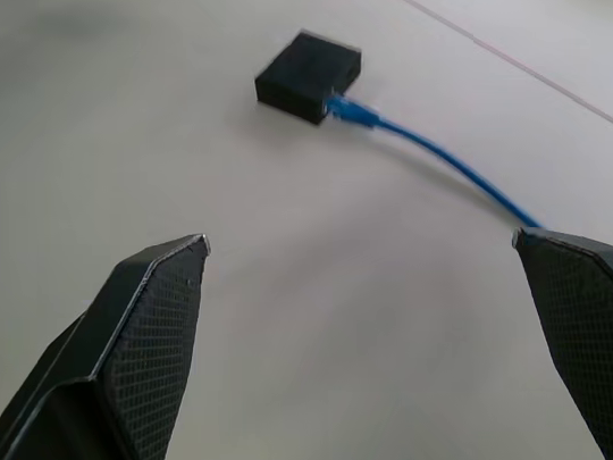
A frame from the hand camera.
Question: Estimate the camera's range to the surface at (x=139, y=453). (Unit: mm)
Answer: It's 65 millimeters away.

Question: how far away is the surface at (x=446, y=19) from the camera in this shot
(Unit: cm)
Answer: It's roughly 32.2 centimeters from the lens.

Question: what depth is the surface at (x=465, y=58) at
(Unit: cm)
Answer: The depth is 29.5 centimeters.

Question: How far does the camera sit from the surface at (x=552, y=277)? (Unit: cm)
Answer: 8.4 centimeters or so.

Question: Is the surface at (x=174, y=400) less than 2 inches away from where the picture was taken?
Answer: No

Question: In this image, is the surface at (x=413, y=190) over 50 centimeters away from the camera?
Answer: No

